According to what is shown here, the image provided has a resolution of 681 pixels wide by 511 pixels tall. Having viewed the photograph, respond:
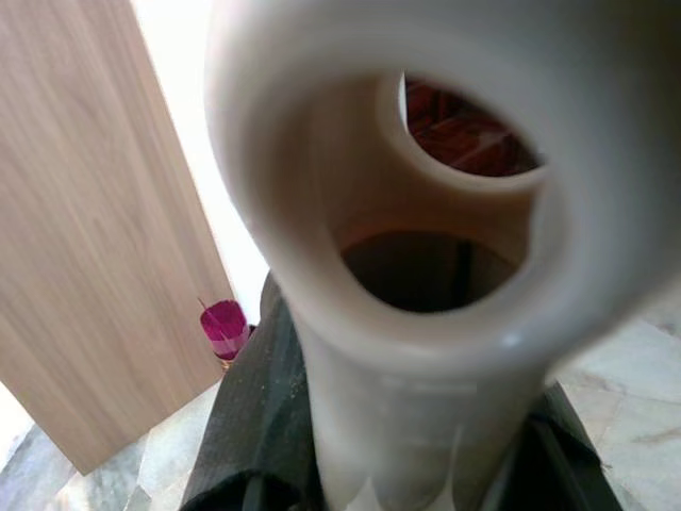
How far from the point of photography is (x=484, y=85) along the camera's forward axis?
58 millimetres

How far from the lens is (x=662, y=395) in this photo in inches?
36.52

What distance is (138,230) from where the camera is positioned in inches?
32.86

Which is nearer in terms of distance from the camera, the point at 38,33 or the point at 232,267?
the point at 38,33

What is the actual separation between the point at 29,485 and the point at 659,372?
4.710 ft

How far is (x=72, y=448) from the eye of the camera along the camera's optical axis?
896 mm

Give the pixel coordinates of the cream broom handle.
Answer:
(404, 267)

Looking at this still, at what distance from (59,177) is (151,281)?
0.259 meters

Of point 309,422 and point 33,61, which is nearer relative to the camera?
point 309,422

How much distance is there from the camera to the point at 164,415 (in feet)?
3.374

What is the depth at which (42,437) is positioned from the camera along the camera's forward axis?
3.467 ft

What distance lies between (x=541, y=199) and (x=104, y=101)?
2.745 feet

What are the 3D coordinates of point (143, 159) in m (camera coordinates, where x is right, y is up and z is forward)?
(-0.370, 0.179, 0.800)

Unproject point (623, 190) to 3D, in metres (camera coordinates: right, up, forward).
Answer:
(0.037, 0.009, 0.056)

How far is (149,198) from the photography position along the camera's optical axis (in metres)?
0.828

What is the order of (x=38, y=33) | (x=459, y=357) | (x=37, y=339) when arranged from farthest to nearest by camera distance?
1. (x=37, y=339)
2. (x=38, y=33)
3. (x=459, y=357)

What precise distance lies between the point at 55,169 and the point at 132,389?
0.490 meters

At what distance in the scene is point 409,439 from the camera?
0.054 m
